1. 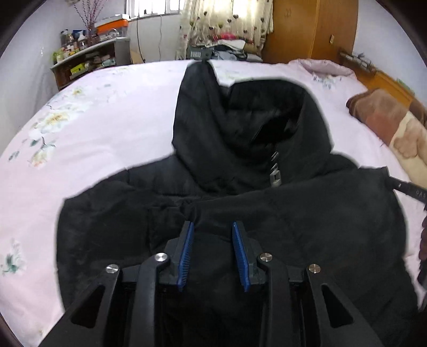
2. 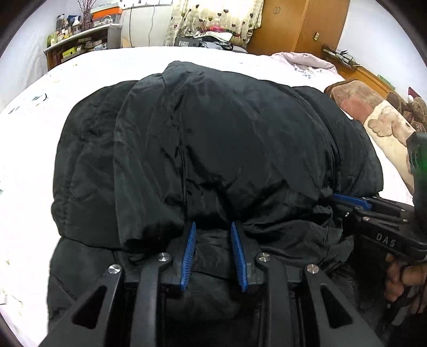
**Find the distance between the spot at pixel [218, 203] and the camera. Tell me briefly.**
Somewhere near 11.4cm.

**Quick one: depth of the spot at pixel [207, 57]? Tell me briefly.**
55.9cm, roughly.

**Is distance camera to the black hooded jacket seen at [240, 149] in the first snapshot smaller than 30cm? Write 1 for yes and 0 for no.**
1

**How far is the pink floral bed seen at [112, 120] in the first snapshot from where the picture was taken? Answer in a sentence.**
The camera is 28.1cm from the pink floral bed seen at [112, 120] in the first snapshot.

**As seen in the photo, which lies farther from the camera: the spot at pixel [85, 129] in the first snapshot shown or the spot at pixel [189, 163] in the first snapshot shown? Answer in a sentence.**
The spot at pixel [85, 129] in the first snapshot shown is further.

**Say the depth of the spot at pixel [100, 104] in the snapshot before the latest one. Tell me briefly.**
Depth: 32.4cm.

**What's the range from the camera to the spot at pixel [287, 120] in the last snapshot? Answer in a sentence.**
It's about 12.5cm away.

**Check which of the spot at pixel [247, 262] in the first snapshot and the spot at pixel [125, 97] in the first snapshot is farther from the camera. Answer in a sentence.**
The spot at pixel [125, 97] in the first snapshot sits farther back.

